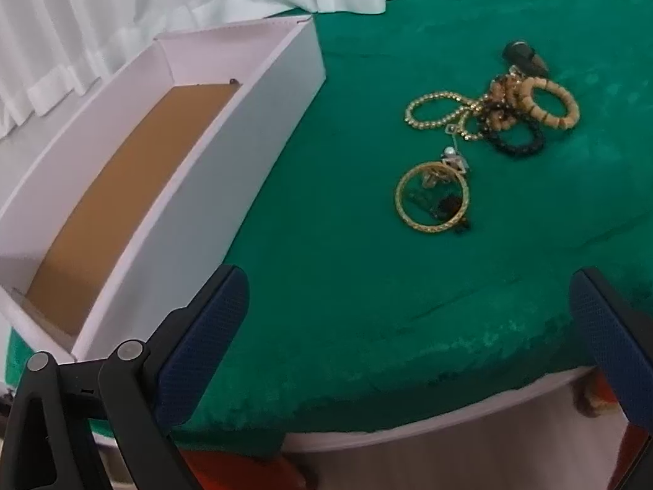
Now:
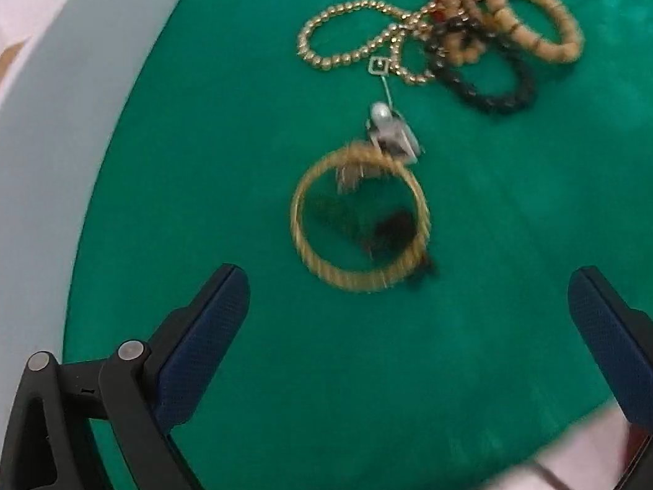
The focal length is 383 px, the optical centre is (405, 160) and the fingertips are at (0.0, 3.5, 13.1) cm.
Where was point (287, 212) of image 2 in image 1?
[393, 193]
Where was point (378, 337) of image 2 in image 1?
[434, 255]
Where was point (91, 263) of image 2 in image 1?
[261, 211]
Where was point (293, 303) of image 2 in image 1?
[390, 236]
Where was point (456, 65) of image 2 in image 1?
[496, 130]
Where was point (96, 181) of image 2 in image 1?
[268, 174]
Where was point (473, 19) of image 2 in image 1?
[508, 103]
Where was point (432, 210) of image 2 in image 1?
[471, 196]
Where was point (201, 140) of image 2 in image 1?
[343, 158]
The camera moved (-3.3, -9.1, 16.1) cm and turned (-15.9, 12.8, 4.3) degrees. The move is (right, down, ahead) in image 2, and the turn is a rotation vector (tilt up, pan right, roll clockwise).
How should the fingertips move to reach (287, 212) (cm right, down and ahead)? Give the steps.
Match in image 1: (393, 193)
Lens distortion: small
Without the rotation = (393, 193) rotated by (15.9, -12.8, -4.3) degrees = (302, 89)
Disparity in y = 89 - 212 = -123 px
Pixels from centre = 89 - 160 = -71 px
Depth = (focal length · move down - pixels from centre · move ahead) / disparity = (383 · (-9.1) - (-71) · 16.1) / (-123) = (-3485.3 - (-1143.1)) / (-123) = -2342.2 / (-123) = 19.0 cm
Right of the camera ≈ -6.1 cm
Down from the camera ≈ 2.7 cm
From the fingertips = (right, down, depth) - fingertips = (-6.1, 2.7, 19.0) - (0.0, 3.5, 13.1) = (-6.1, -0.8, 5.9) cm
Would closing now pinch that exact spot? no
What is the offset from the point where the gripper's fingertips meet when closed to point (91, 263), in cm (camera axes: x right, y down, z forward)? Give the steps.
Match in image 1: (261, 211)
Lens distortion: too large to triangulate
Estimated depth ≈ 16.9 cm
Right of the camera ≈ -19.3 cm
Down from the camera ≈ 6.3 cm
From the fingertips = (right, down, depth) - fingertips = (-19.3, 6.3, 16.9) - (0.0, 3.5, 13.1) = (-19.3, 2.8, 3.8) cm
Would closing now pinch that exact spot? no
